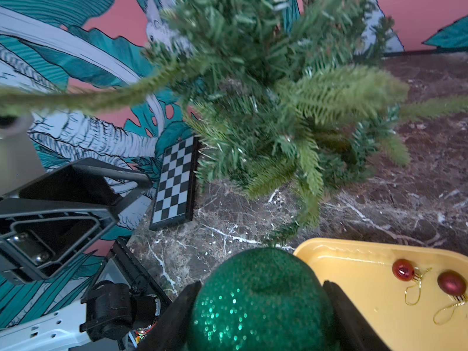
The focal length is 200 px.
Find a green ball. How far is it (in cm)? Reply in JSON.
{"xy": [264, 307], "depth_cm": 6.4}
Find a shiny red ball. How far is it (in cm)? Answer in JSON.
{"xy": [403, 268], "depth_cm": 28.5}
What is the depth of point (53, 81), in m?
0.473
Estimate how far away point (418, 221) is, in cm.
32.1
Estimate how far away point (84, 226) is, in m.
0.158
